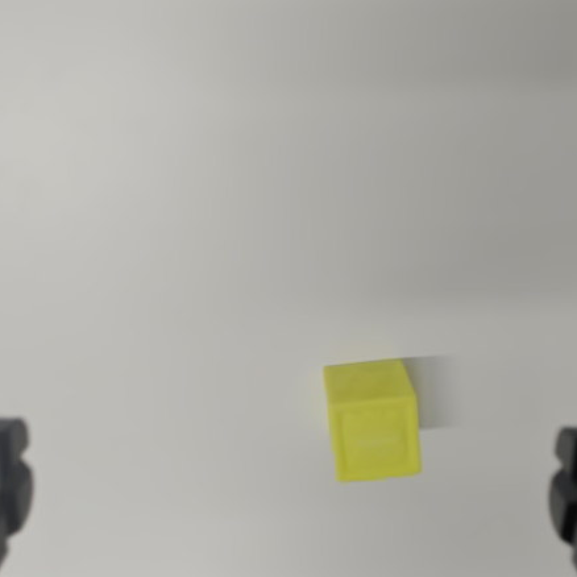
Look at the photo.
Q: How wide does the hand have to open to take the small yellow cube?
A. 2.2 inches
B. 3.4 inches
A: A.
